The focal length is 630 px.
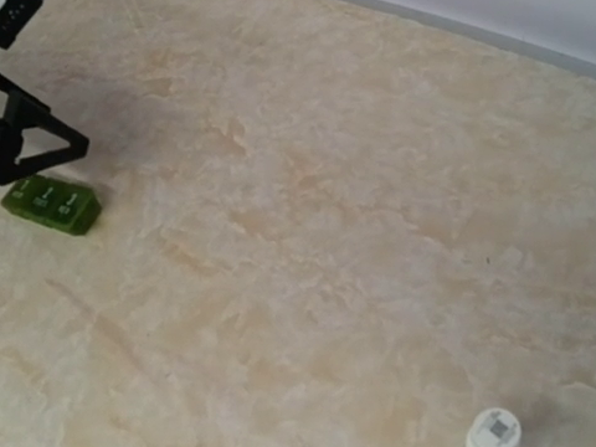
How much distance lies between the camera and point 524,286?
415mm

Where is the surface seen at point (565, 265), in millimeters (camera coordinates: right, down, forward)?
(185, 29, 418)

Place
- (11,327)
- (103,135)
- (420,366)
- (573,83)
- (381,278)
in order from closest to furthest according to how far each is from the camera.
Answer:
(420,366), (381,278), (11,327), (573,83), (103,135)

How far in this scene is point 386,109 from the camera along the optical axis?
1.758 ft

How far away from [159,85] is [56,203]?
0.173 m

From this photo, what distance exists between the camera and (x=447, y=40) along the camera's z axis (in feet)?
1.891

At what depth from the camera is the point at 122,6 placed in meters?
0.720

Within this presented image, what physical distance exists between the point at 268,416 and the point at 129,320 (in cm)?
13.2

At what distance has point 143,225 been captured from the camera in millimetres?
508

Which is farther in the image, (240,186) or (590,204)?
(240,186)

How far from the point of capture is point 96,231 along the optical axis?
0.513 meters

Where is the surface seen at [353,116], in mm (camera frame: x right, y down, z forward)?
(48, -92, 539)

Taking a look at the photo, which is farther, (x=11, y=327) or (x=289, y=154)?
(x=289, y=154)

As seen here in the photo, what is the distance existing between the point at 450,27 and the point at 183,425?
44.0 cm

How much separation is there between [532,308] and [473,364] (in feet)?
0.185

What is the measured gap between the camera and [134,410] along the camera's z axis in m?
0.411

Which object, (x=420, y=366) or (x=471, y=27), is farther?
(x=471, y=27)

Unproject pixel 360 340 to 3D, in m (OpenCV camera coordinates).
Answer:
(0.041, 0.077, 0.414)

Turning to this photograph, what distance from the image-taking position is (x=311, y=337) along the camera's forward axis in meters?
0.422

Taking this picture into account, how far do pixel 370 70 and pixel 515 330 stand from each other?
0.282m

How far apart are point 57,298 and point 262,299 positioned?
0.549ft

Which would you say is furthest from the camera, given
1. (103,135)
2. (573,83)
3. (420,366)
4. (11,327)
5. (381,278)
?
(103,135)

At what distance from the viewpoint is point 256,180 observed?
20.24 inches
